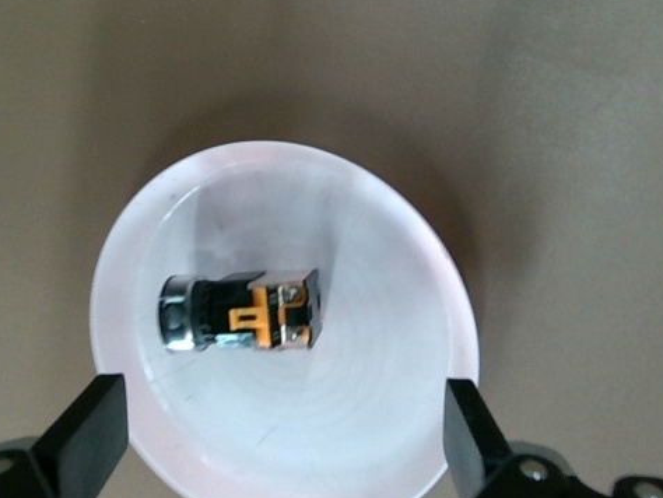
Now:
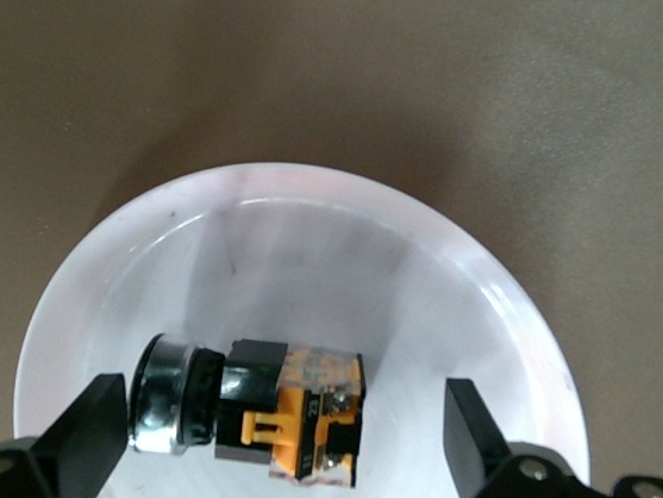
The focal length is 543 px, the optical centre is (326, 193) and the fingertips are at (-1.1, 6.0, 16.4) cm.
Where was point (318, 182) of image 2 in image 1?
[265, 152]
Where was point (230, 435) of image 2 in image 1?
[223, 327]
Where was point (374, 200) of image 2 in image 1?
[300, 159]
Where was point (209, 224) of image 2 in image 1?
[199, 198]
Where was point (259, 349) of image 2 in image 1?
[242, 275]
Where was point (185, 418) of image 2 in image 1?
[195, 323]
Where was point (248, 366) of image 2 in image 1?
[230, 283]
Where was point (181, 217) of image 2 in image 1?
[178, 197]
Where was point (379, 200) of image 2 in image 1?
[303, 158]
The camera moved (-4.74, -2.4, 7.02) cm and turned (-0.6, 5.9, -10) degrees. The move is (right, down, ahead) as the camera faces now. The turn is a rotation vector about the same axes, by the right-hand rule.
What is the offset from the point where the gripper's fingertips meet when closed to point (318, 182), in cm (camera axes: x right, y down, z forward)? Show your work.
Same point in image 1: (265, 152)
Lens distortion: small
Without the rotation = (265, 152) rotated by (0.6, -5.9, 10) degrees = (216, 131)
Disparity in x = 216 - 318 = -102 px
Pixels from centre = 216 - 326 = -110 px
Depth = (focal length · move right - pixels from centre · move ahead) / disparity = (543 · (-4.74) - (-110) · 7.02) / (-102) = (-2573.82 - (-772.2)) / (-102) = -1801.62 / (-102) = 17.7 cm
Right of the camera = (x - centre x) · depth / focal length = (318 - 326) · 17.7 / 543 = -0.3 cm
Down from the camera = (y - centre y) · depth / focal length = (182 - 193) · 17.7 / 543 = -0.4 cm
Offset = (right, down, depth) - fingertips = (-0.3, -0.4, 17.7) - (-1.1, 6.0, 16.4) = (0.8, -6.4, 1.3) cm
Between the fingers? no
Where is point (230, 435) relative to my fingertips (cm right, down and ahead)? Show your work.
Same point in image 1: (223, 327)
Lens distortion: small
Without the rotation = (223, 327) rotated by (0.6, -5.9, 10) degrees = (142, 299)
Disparity in y = 299 - 435 = -136 px
Pixels from centre = 299 - 193 = 106 px
Depth = (focal length · move down - pixels from centre · move ahead) / disparity = (543 · (-2.4) - 106 · 7.02) / (-136) = (-1303.2 - 744.12) / (-136) = -2047.32 / (-136) = 15.1 cm
Right of the camera = (x - centre x) · depth / focal length = (230 - 326) · 15.1 / 543 = -2.7 cm
Down from the camera = (y - centre y) · depth / focal length = (435 - 193) · 15.1 / 543 = 6.7 cm
Offset = (right, down, depth) - fingertips = (-2.7, 6.7, 15.1) - (-1.1, 6.0, 16.4) = (-1.6, 0.7, -1.3) cm
Between the fingers? yes
